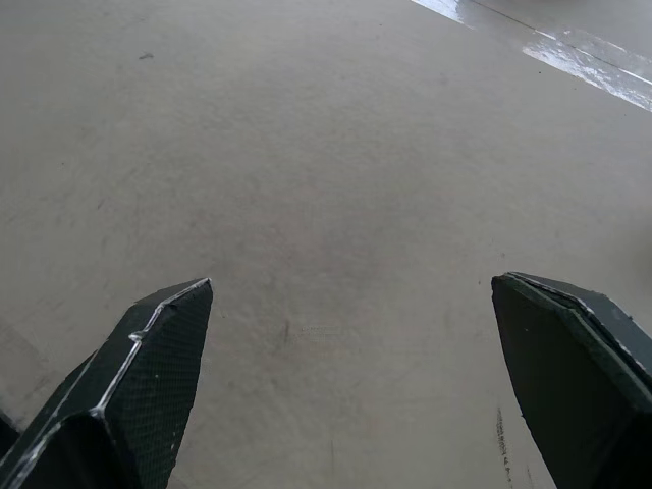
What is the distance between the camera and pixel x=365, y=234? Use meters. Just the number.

0.194

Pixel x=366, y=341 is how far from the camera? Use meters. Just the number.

0.163

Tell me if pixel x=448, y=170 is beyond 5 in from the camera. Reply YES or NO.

YES

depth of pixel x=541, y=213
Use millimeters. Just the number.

212

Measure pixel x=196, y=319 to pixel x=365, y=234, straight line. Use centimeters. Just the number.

11.7

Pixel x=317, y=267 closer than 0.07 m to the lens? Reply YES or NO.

NO

